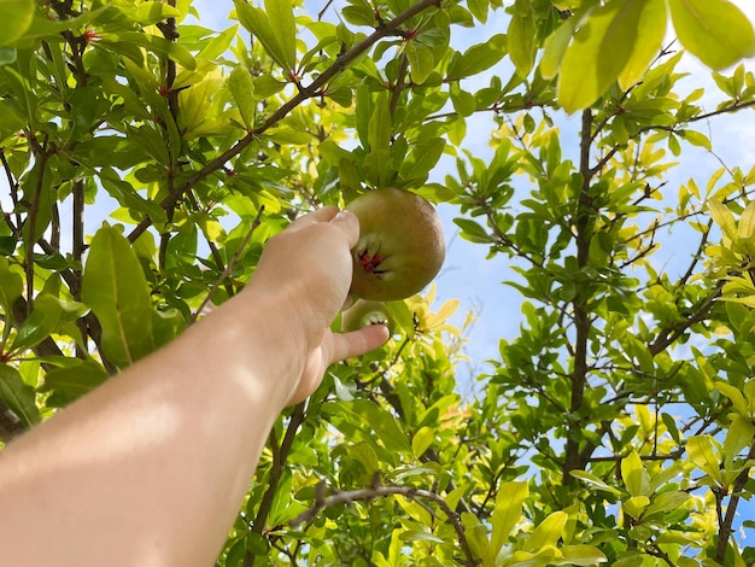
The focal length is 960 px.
Q: how wide would u say the pomegranate fruit at column 394, row 244 is
Use centimetres.
A: 8
Q: I'm wondering whether the green leaf at column 118, row 297 is less wide than 4.9 cm.
A: yes
Q: What distance separates the thin twig at column 229, row 264 from the camera (centimetres)?
A: 57
Q: i need the depth for the green leaf at column 118, row 297
Use centimetres.
A: 49
Q: Estimate the physical length of the green leaf at column 118, row 297 from the picture. Use centimetres.
A: 7
Q: Give an estimate of the overall length of the yellow-green leaf at column 507, row 512. Use centimetres.
A: 5
Q: What does the yellow-green leaf at column 507, row 512 measure across (centimetres)?
A: 2
